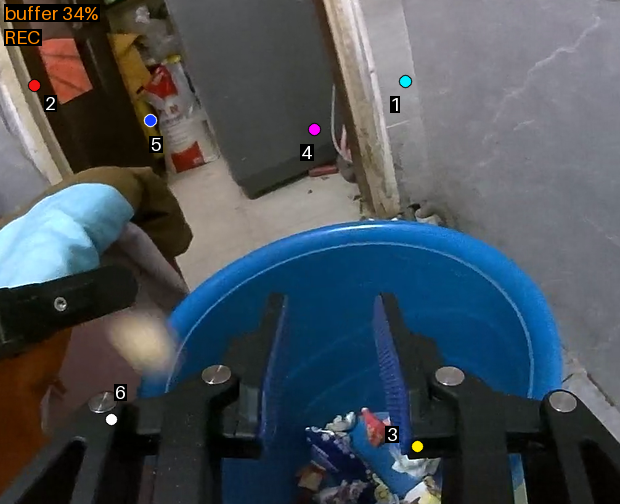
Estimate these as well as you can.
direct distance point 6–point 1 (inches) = 32.6
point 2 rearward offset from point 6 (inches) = 21.2
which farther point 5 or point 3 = point 5
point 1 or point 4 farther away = point 4
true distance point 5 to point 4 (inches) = 32.1
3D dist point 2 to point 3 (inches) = 35.8
